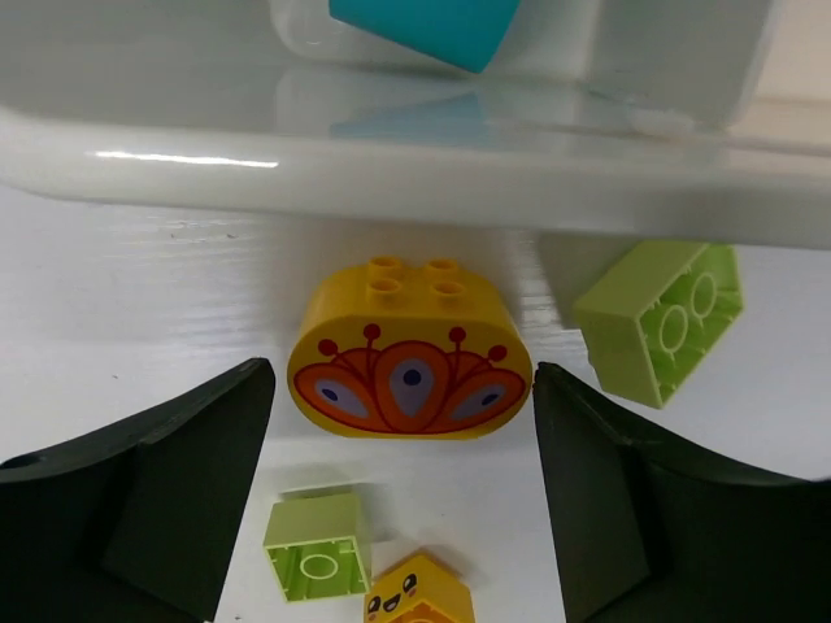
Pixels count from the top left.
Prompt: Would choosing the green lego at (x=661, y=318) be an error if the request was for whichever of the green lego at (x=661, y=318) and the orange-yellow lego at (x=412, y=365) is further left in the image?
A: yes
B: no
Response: A

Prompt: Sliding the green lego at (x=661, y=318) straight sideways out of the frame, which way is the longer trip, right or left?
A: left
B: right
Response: A

